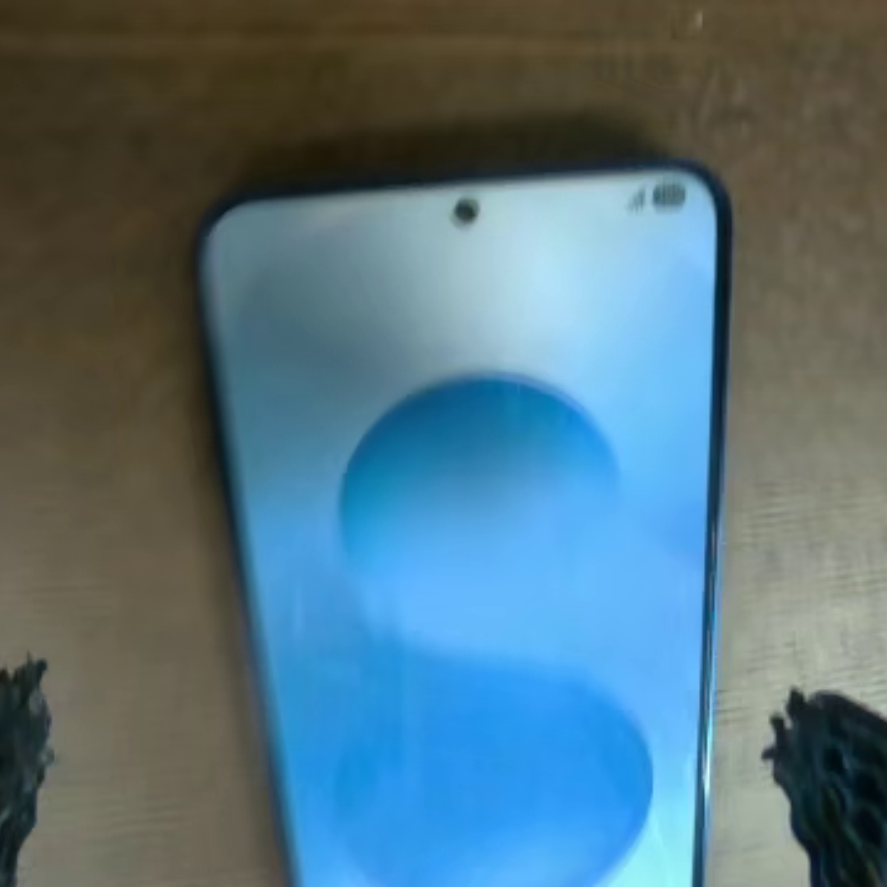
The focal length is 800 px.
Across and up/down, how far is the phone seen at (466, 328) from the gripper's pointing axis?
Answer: 0.006 metres to the right, 0.037 metres up
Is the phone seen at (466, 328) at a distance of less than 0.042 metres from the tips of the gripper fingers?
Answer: nope
